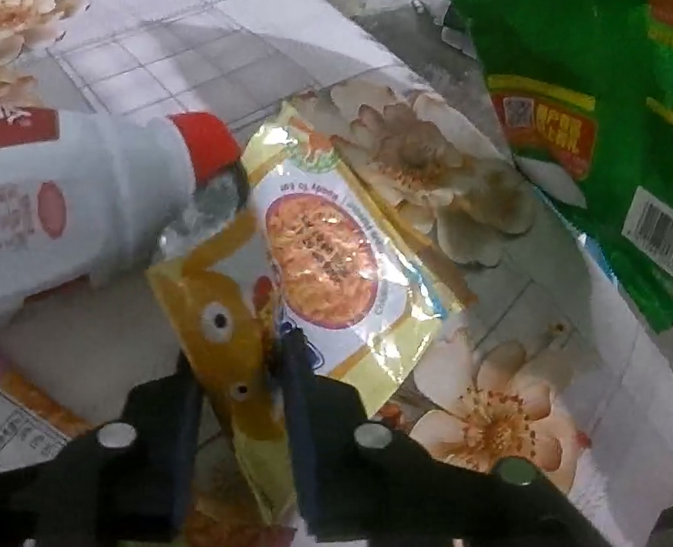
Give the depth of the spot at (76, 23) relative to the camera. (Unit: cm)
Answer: It's about 19.1 centimeters away.
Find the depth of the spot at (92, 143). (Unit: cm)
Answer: About 9.7 centimeters.
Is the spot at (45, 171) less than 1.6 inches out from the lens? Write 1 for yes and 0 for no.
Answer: 0
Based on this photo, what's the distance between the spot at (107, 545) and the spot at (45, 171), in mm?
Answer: My estimate is 78 millimeters.
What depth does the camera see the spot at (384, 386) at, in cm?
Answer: Its depth is about 14.0 centimeters.
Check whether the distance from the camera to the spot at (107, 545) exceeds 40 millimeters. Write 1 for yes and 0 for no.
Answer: 1
